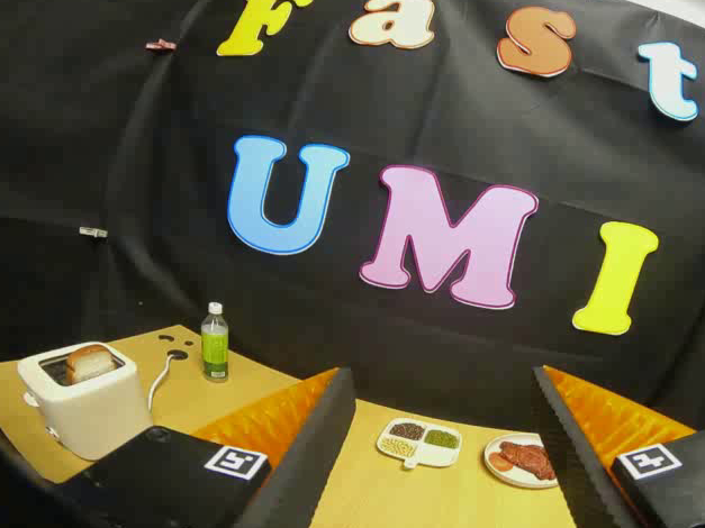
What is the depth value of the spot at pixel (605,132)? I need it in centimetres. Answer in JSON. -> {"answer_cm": 62.3}
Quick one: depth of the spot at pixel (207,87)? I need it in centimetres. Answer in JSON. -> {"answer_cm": 95.5}
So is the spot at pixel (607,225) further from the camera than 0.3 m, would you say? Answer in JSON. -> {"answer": true}
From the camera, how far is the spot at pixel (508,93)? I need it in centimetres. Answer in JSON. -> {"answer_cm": 68.4}
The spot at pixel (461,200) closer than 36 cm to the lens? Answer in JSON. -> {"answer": false}
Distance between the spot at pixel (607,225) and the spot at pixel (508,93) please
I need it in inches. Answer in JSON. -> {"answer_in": 16.2}
